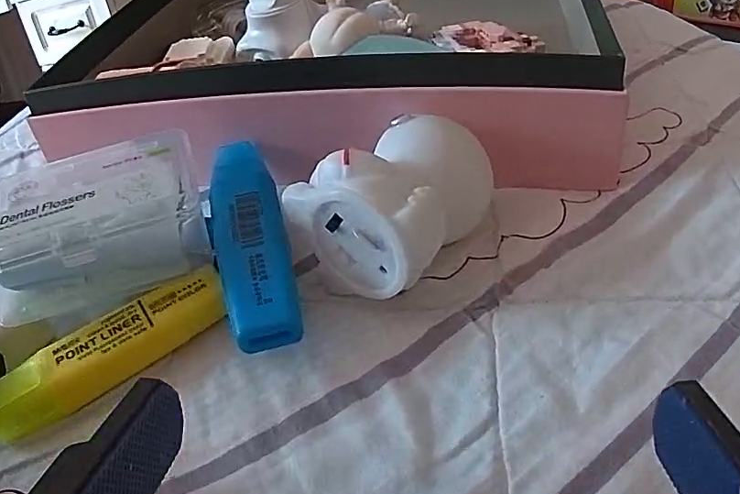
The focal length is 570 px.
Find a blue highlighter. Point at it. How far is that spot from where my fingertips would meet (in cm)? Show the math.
Where the fingertips would meet: pixel (418, 382), depth ≈ 12.9 cm
Blue highlighter: pixel (253, 246), depth ≈ 18.0 cm
Ahead = object depth - fingertip depth = 18.0 - 12.9 = 5.1 cm
Right of the fingertips ≈ -5.4 cm
Down from the fingertips ≈ -3.0 cm
Total distance = sqrt(ahead^2 + right^2 + down^2) = sqrt(5.1^2 + (-5.4)^2 + (-3.0)^2) = 8.0 cm
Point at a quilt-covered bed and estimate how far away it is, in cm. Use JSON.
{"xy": [608, 424], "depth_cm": 14.5}
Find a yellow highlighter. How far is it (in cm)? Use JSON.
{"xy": [104, 346], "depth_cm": 16.6}
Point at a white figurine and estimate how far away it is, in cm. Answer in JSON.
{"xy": [397, 214], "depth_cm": 16.3}
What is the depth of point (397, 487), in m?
0.139
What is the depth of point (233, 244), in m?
0.180
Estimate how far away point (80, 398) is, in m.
0.158
